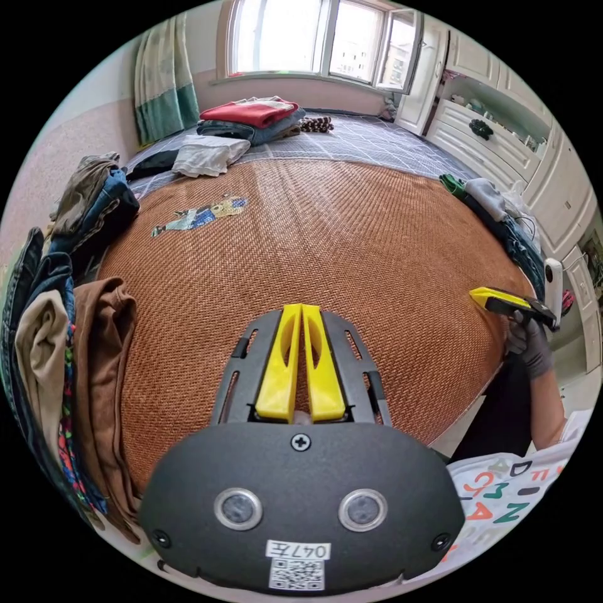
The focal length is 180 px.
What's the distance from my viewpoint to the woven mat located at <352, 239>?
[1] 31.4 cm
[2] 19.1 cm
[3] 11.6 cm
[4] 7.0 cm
[1] 31.4 cm

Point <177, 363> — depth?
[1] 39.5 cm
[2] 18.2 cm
[2] 18.2 cm

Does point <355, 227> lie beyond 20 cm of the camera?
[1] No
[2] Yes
[2] Yes

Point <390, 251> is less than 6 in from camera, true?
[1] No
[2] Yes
[1] No

